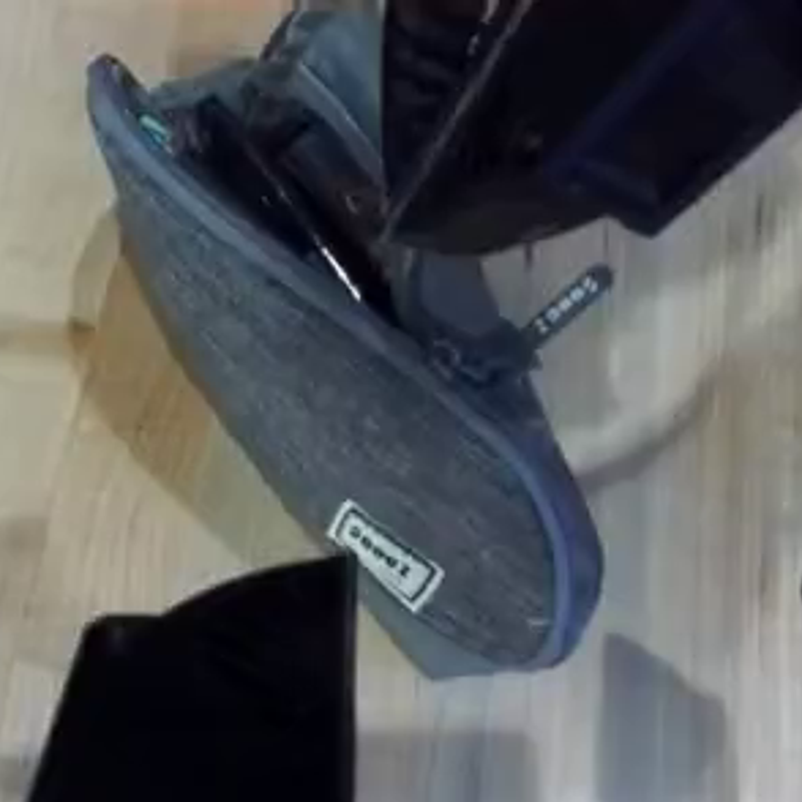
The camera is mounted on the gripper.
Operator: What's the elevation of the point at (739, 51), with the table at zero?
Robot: 0.216 m
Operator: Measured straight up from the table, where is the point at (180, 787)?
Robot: 0.230 m
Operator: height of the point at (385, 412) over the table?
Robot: 0.078 m
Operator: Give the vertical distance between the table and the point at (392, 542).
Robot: 0.046 m
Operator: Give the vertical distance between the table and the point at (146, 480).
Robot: 0.000 m
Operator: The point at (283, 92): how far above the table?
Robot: 0.040 m
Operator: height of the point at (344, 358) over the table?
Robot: 0.084 m
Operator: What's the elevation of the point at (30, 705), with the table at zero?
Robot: 0.000 m
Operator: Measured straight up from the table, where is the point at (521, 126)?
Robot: 0.197 m
